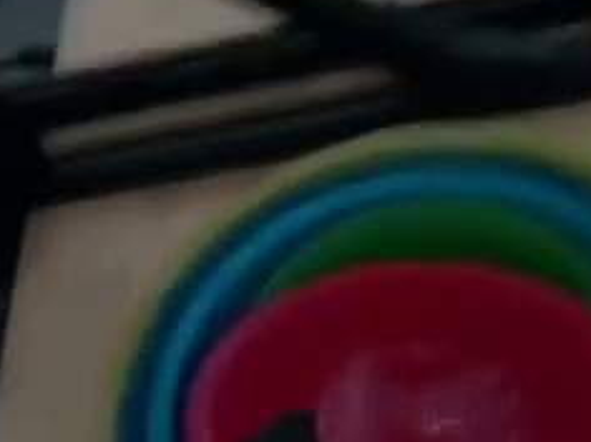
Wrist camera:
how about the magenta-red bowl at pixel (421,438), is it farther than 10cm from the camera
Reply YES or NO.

YES

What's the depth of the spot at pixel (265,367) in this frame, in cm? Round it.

Approximately 23cm

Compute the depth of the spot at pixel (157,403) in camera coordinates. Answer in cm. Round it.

Approximately 23cm

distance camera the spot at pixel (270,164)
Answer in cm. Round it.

Approximately 40cm

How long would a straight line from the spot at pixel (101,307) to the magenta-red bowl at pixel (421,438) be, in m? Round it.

Approximately 0.20m

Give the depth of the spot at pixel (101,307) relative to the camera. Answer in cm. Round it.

Approximately 38cm

